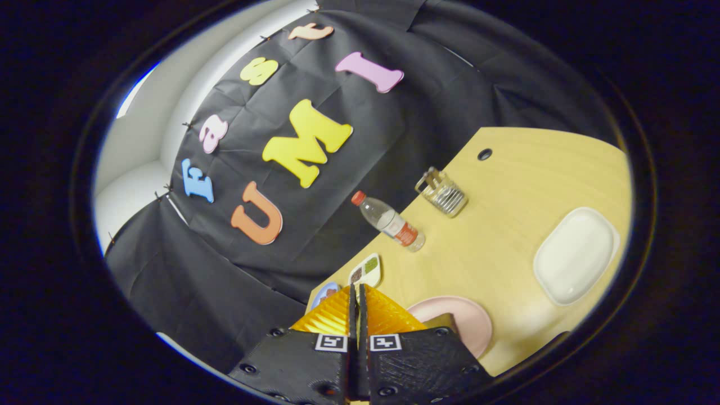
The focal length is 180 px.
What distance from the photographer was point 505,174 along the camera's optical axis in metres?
0.350

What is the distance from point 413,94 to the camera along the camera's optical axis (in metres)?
0.657

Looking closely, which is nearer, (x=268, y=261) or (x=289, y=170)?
(x=289, y=170)

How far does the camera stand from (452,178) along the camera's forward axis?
21.54 inches

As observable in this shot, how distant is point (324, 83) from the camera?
631 millimetres

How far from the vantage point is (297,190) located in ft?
2.661

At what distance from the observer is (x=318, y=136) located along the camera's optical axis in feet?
2.400

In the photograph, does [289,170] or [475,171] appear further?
[289,170]

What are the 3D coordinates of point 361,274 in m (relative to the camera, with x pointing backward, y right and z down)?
(-0.587, -0.012, 0.275)

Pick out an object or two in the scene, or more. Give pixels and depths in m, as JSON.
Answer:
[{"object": "table", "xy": [506, 169], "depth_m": 0.356}]

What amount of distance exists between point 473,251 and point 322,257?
781mm

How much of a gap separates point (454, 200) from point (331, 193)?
1.826 ft

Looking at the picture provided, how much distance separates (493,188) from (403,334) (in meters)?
0.447

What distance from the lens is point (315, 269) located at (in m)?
0.936

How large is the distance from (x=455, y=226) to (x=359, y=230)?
0.539 m

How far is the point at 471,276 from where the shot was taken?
0.915 feet

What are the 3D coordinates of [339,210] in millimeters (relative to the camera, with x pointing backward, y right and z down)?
(-840, -121, 24)

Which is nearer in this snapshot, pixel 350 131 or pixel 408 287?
pixel 408 287
